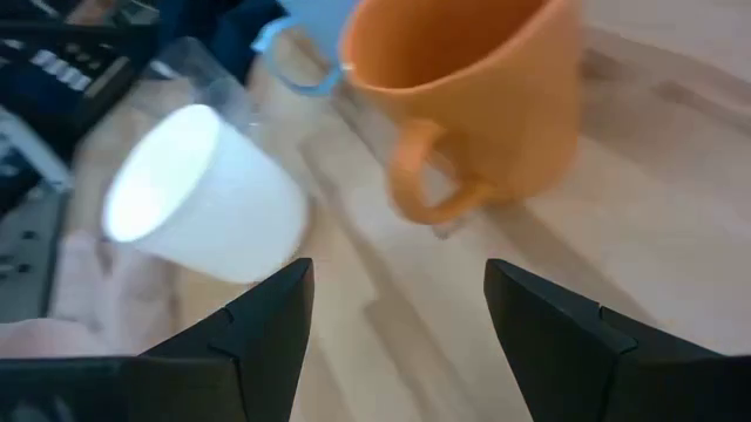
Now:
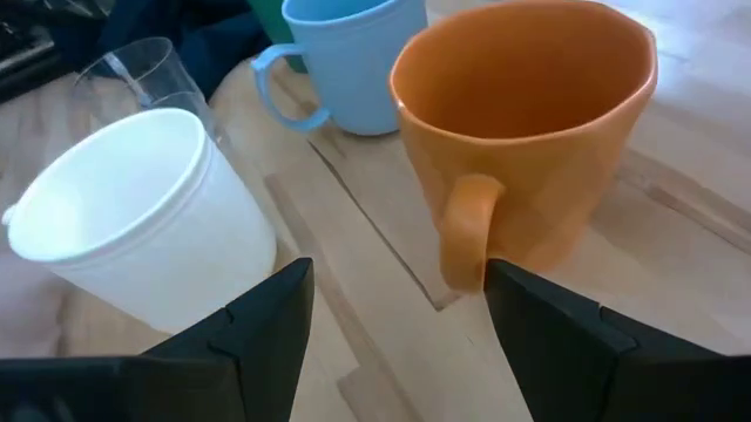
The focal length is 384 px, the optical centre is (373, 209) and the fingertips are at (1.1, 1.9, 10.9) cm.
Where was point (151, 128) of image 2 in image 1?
[182, 125]
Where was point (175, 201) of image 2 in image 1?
[203, 183]
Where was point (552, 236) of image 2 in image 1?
[524, 159]
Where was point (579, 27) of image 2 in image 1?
out of view
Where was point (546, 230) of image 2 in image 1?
[513, 156]
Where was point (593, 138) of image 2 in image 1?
[496, 70]
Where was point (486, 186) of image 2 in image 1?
[423, 131]
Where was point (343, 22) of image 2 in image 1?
out of view
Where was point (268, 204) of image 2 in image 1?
[301, 168]
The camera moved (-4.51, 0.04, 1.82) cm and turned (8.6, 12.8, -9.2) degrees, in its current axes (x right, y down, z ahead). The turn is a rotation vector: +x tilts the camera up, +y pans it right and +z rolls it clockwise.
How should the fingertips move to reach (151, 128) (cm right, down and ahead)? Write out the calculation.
In image 1: (182, 125)
Lens distortion: small
With the camera's turn undone = (182, 125) rotated by (-8.6, -12.8, 9.2) degrees = (82, 136)
Parallax in x = 82 − 151 = -69 px
Pixels from centre = 82 − 373 = -291 px
Depth = (focal length × move right − pixels from centre × move ahead) / parallax = (384 × (-4.51) − (-291) × 1.82) / (-69) = (-1731.84 − (-529.62)) / (-69) = -1202.22 / (-69) = 17.4 cm
Right of the camera = (x − centre x) × depth / focal length = (151 − 373) × 17.4 / 384 = -10.1 cm
Down from the camera = (y − centre y) × depth / focal length = (128 − 209) × 17.4 / 384 = -3.7 cm
From the fingertips = (right, down, depth) − fingertips = (-10.1, -3.7, 17.4) − (1.1, 1.9, 10.9) = (-11.2, -5.6, 6.5) cm
Would closing now pinch that exact spot? no
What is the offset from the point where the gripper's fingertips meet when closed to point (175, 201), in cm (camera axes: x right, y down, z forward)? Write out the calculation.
In image 1: (203, 183)
Lens distortion: small
With the camera's turn undone = (203, 183) rotated by (-8.6, -12.8, 9.2) degrees = (91, 203)
Parallax in x = 91 − 175 = -84 px
Pixels from centre = 91 − 373 = -282 px
Depth = (focal length × move right − pixels from centre × move ahead) / parallax = (384 × (-4.51) − (-282) × 1.82) / (-84) = (-1731.84 − (-513.24)) / (-84) = -1218.6 / (-84) = 14.5 cm
Right of the camera = (x − centre x) × depth / focal length = (175 − 373) × 14.5 / 384 = -7.5 cm
Down from the camera = (y − centre y) × depth / focal length = (201 − 209) × 14.5 / 384 = -0.3 cm
From the fingertips = (right, down, depth) − fingertips = (-7.5, -0.3, 14.5) − (1.1, 1.9, 10.9) = (-8.6, -2.2, 3.6) cm
Would closing now pinch that exact spot? no
